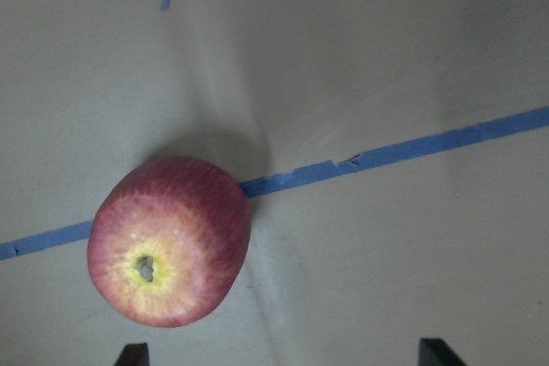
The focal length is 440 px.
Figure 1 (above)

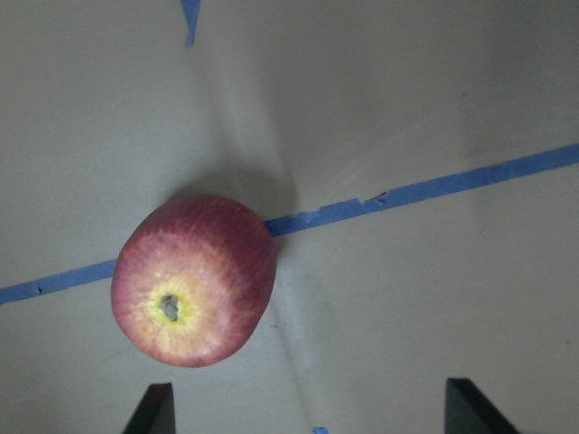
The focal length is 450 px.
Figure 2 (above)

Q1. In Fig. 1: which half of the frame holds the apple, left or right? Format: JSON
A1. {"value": "left"}

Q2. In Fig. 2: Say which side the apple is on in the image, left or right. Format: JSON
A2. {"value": "left"}

